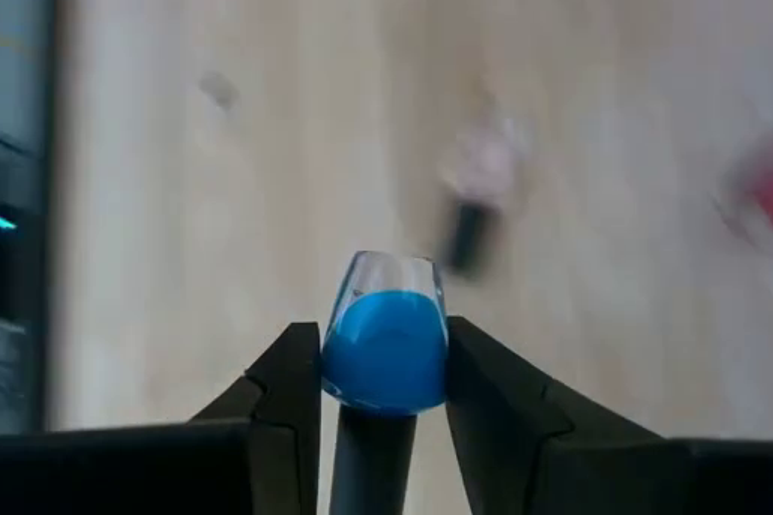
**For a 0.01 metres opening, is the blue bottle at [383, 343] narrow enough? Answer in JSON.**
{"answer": false}

